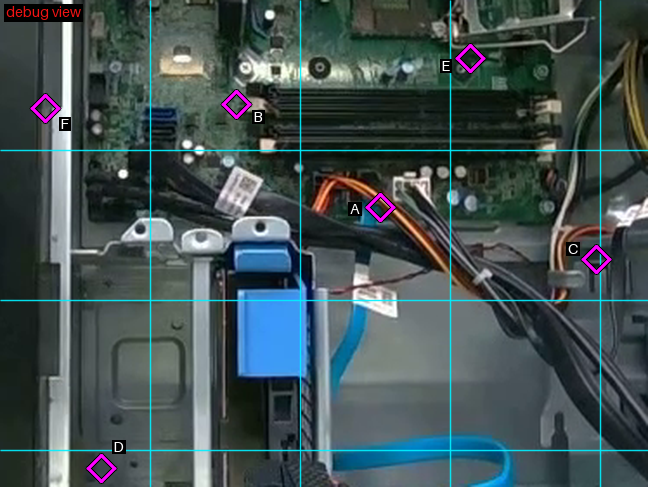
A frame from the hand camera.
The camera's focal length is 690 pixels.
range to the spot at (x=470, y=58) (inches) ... 14.6
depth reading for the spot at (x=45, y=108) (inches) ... 7.3
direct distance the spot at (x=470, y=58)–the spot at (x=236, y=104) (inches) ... 5.0
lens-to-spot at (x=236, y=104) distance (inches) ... 13.7
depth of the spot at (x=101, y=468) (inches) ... 13.4
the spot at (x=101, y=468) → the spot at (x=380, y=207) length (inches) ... 7.5
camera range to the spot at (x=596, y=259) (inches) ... 13.1
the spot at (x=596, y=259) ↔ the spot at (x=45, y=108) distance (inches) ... 10.0
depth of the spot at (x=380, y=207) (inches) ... 12.4
